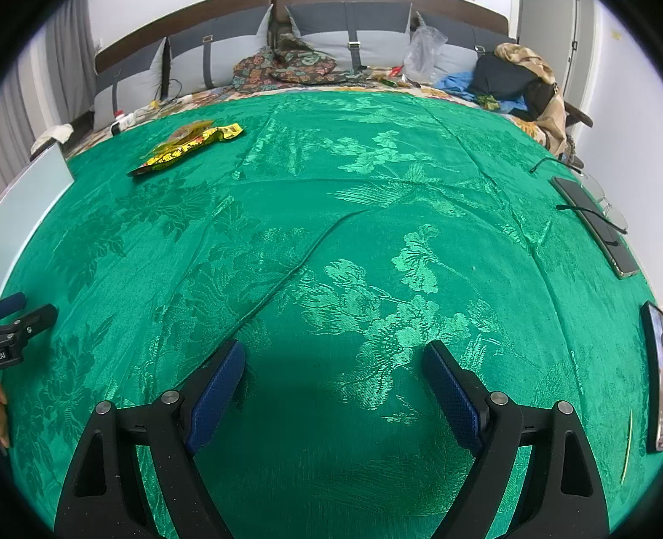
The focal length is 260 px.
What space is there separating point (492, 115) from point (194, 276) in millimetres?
627

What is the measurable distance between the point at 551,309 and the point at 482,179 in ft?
0.50

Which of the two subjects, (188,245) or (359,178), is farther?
(359,178)

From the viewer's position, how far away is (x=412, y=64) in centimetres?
84.2

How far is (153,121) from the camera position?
1.418 ft

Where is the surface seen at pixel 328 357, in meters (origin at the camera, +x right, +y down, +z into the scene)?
(-0.001, 0.042, 0.118)

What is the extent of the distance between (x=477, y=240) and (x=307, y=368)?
0.14 metres

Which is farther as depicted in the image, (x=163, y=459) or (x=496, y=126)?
(x=496, y=126)

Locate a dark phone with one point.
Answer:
[595,226]

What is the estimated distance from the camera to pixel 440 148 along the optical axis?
26.1 cm

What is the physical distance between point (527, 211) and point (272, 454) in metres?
0.27

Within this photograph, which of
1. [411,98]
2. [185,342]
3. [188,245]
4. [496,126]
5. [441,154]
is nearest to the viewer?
[185,342]

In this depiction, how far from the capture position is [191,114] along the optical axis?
40.1 centimetres

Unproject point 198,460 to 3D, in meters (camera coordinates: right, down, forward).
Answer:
(-0.061, 0.087, 0.083)

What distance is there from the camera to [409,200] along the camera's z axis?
0.631 feet

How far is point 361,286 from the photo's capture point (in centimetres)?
14.3

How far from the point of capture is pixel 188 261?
15.7 centimetres

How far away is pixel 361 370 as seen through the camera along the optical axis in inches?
4.50
